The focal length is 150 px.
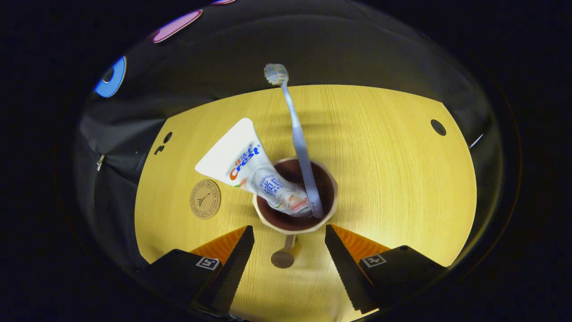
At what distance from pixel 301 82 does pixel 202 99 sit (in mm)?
311

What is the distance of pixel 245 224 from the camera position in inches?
8.53

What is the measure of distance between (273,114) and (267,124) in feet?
0.106

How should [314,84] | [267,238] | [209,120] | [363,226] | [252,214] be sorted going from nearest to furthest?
[363,226] < [267,238] < [252,214] < [314,84] < [209,120]

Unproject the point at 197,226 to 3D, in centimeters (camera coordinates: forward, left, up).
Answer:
(23.1, 18.4, -14.5)

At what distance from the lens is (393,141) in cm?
21.2

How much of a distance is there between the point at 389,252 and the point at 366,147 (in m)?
0.203

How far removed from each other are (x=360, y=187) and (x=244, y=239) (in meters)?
0.181

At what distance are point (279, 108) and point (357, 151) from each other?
0.646 feet

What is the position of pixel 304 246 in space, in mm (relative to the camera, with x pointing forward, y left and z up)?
(182, -28, -139)

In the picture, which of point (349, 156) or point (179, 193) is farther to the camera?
point (179, 193)

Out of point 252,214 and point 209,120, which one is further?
point 209,120

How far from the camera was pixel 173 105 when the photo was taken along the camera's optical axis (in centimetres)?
34.9

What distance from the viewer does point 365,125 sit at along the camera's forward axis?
23.8 cm

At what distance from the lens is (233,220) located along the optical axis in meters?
0.223

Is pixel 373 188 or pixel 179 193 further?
pixel 179 193

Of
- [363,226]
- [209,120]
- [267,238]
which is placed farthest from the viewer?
[209,120]

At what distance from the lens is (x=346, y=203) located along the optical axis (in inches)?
7.66

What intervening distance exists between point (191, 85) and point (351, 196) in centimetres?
47.3

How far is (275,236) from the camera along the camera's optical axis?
0.199 meters

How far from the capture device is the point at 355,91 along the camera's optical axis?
0.919 ft

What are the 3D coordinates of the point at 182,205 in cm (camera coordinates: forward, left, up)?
(25.9, 24.1, -10.6)

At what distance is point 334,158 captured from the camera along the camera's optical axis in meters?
0.228
